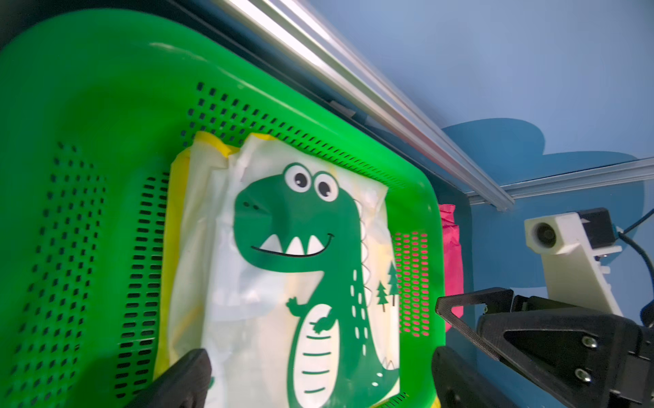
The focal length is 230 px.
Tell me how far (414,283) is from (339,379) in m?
0.164

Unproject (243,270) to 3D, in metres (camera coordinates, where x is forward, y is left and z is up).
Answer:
(0.159, 0.056, -0.038)

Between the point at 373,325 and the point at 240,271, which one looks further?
the point at 373,325

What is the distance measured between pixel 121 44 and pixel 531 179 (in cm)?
79.6

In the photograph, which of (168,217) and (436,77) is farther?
(436,77)

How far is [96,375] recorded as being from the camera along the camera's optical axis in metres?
0.155

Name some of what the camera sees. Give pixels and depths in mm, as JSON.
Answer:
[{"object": "raincoat", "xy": [283, 264], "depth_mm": 174}]

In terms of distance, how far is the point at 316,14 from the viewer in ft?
0.699

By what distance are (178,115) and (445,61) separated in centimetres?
30.6

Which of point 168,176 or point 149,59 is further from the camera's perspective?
point 168,176

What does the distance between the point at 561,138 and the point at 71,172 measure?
0.663 meters

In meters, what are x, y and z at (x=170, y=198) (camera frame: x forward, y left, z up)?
(0.176, 0.118, 0.010)

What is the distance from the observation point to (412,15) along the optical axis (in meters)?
0.237

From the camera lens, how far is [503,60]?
282 millimetres

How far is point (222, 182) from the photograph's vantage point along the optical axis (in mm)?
163

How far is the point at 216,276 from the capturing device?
15.0 centimetres

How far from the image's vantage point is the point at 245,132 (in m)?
0.181

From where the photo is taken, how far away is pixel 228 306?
0.501ft
